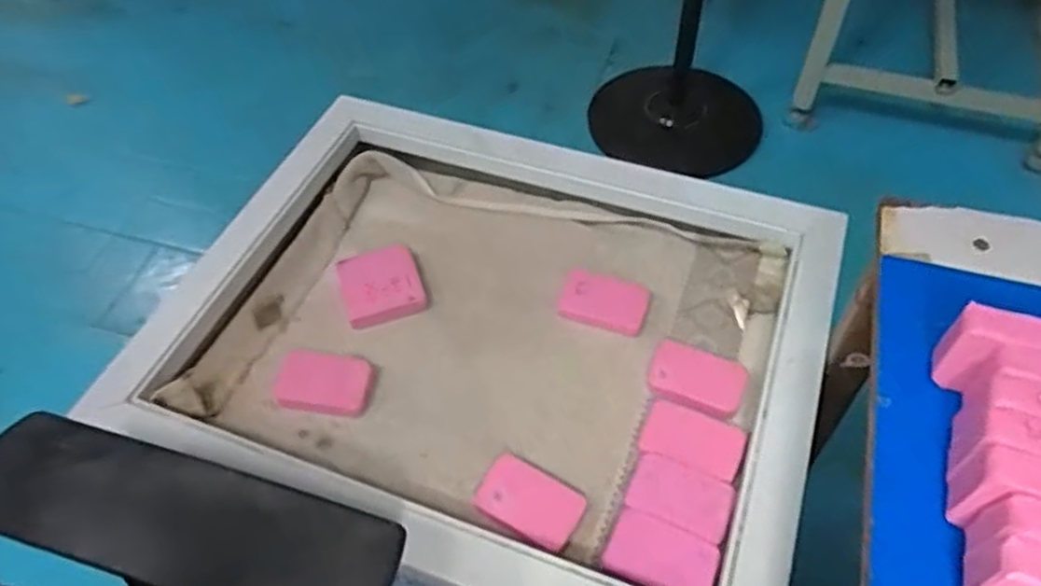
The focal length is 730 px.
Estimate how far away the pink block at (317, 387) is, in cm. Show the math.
Edges: (276, 376), (371, 389)
True span ~ 7.6 cm
Span in the image = sqrt((371 - 276)**2 + (389 - 376)**2) = 96 px
Distance from the camera = focal length * true span / span in the image = 730 * 7.6 / 96 = 57.8 cm
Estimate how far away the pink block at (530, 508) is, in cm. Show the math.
Edges: (484, 475), (575, 529)
True span ~ 7.5 cm
Span in the image = sqrt((575 - 484)**2 + (529 - 475)**2) = 106 px
Distance from the camera = focal length * true span / span in the image = 730 * 7.5 / 106 = 51.7 cm
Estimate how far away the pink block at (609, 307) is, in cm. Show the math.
Edges: (562, 288), (647, 312)
True span ~ 7.6 cm
Span in the image = sqrt((647 - 562)**2 + (312 - 288)**2) = 88 px
Distance from the camera = focal length * true span / span in the image = 730 * 7.6 / 88 = 63.0 cm
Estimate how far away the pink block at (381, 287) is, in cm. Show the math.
Edges: (341, 297), (420, 274)
True span ~ 7.2 cm
Span in the image = sqrt((420 - 341)**2 + (297 - 274)**2) = 82 px
Distance from the camera = focal length * true span / span in the image = 730 * 7.2 / 82 = 64.1 cm
